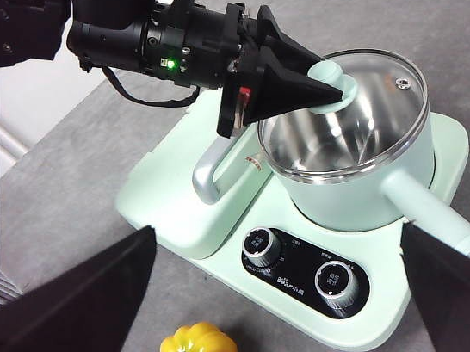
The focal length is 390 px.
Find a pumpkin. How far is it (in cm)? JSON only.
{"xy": [198, 339], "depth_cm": 35.6}
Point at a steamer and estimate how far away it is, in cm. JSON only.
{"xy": [357, 188], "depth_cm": 31.2}
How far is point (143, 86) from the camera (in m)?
0.817
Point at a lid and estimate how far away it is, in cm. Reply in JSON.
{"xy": [383, 85], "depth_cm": 35.0}
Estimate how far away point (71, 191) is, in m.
0.665
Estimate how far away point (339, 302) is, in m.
0.312
